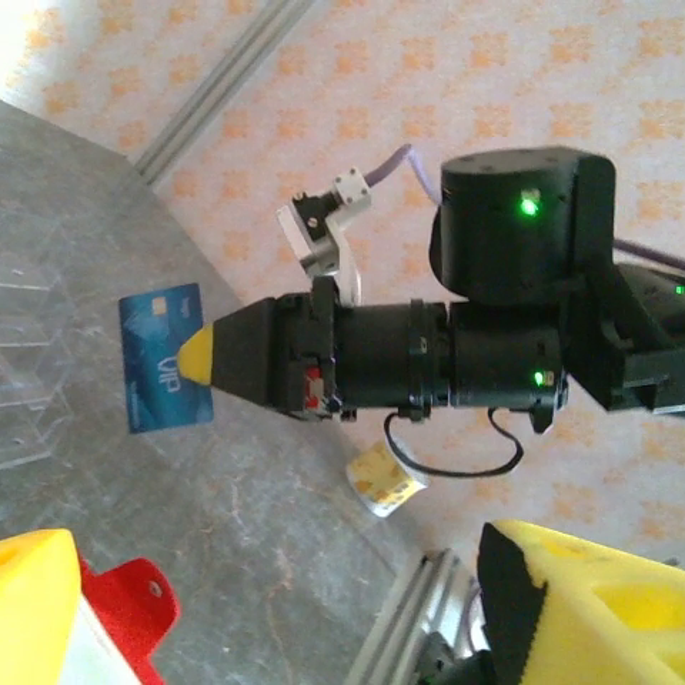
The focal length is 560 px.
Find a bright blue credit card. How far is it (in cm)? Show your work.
Location: (166, 358)
Edge pixels: (157, 292), (172, 427)
Apparent size = √((172 - 157)² + (427 - 292)²) = 136 px
True size ≈ 8.1 cm
Depth = focal length · true size / apparent size = 560 · 8.1 / 136 = 33.4 cm
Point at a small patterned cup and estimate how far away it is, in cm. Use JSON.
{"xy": [386, 481], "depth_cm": 62.8}
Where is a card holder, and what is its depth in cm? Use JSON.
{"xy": [133, 607], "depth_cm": 28.7}
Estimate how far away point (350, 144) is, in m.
0.812
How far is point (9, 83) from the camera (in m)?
0.677
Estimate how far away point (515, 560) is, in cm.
7.9
